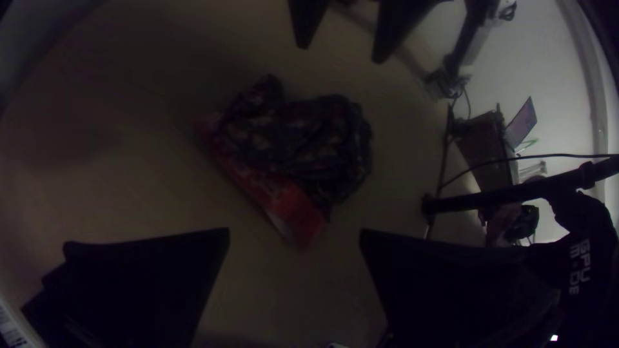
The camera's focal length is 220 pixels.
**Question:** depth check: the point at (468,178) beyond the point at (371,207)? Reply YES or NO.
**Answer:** YES.

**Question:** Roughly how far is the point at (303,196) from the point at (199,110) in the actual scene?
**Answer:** ~162mm.

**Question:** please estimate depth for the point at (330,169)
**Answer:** ~245mm.

